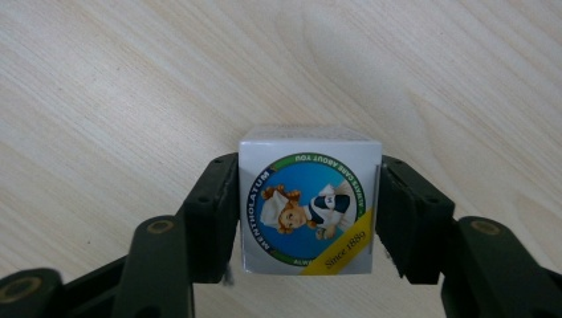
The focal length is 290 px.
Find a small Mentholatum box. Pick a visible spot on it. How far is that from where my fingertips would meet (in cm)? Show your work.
Where the fingertips would meet: at (303, 175), depth ≈ 11.2 cm
Small Mentholatum box: at (310, 166), depth ≈ 7.4 cm
Ahead = object depth - fingertip depth = 7.4 - 11.2 = -3.8 cm
Right of the fingertips ≈ -0.1 cm
Down from the fingertips ≈ -0.5 cm
Distance = √(ahead² + right² + down²) = √((-3.8)² + (-0.1)² + (-0.5)²) = 3.8 cm
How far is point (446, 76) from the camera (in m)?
0.150
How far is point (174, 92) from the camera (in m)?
0.148
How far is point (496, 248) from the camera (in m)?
0.060
